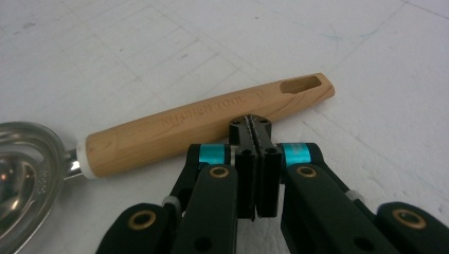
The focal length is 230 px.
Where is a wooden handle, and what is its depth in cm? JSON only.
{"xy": [138, 143], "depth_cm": 10.0}
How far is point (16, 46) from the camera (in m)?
0.159
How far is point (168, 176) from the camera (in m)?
0.106
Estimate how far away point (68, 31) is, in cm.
16.5
